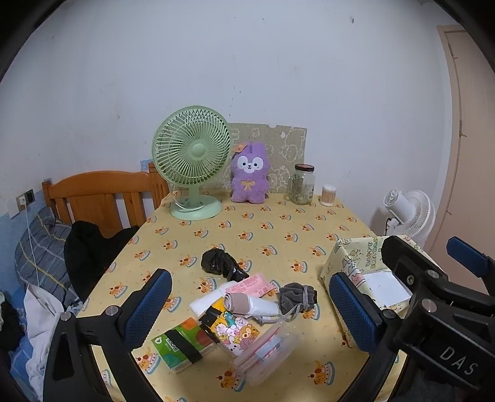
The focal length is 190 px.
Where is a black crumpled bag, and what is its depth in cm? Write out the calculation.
Location: (221, 263)
Edges: (222, 275), (230, 254)
Size in the image = √((230 - 222)² + (275 - 254)²) = 22 px
Real size ≈ 4.2 cm
Depth = focal length × real size / size in the image = 190 × 4.2 / 22 = 36.3 cm
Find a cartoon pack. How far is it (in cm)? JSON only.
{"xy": [234, 332], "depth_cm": 21.6}
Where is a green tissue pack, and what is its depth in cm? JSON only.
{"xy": [182, 343], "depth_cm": 19.7}
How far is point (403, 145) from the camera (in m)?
0.694
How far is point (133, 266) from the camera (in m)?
0.352
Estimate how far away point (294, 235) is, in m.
0.500
